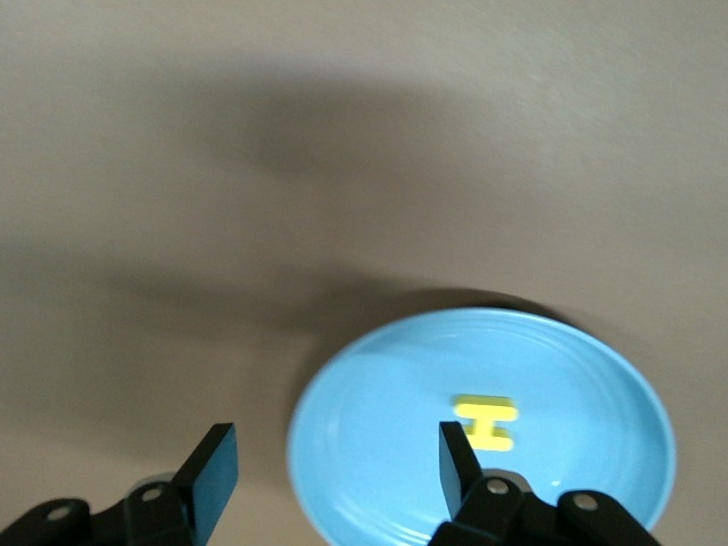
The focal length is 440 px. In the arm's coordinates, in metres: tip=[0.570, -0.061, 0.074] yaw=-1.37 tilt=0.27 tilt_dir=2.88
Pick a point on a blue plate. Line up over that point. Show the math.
Blue plate: at (375, 456)
Spot straight below the gripper: (358, 354)
Gap right in the picture ~ 0.008 m
Gap up in the picture ~ -0.078 m
Picture right, in the arm's axes = (cos(yaw), sin(yaw)) = (cos(-1.37), sin(-1.37)) = (0.199, -0.980)
Picture up, in the arm's axes = (-sin(yaw), cos(yaw)) = (0.980, 0.199)
Move = gap right * picture right + gap up * picture up = 0.008 * (0.199, -0.980) + (-0.078) * (0.980, 0.199) = (-0.075, -0.023) m
New position = tip + move = (0.570, -0.061) + (-0.075, -0.023) = (0.495, -0.084) m
Distance to move = sqrt((-0.075)**2 + (-0.023)**2) = 0.078 m
Lined up to begin with (within 0.02 m)? 0.078 >= 0.02, so no
